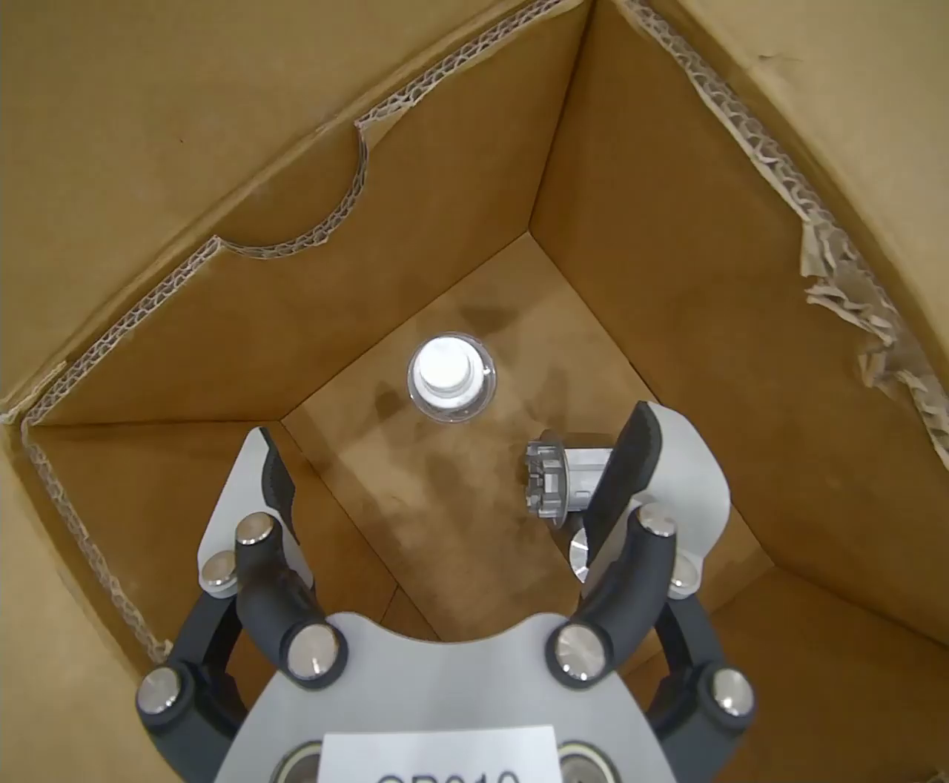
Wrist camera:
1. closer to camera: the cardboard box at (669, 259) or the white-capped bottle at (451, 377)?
the cardboard box
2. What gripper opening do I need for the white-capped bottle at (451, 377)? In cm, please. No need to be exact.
6 centimetres
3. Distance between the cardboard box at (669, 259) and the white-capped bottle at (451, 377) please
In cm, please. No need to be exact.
15 centimetres
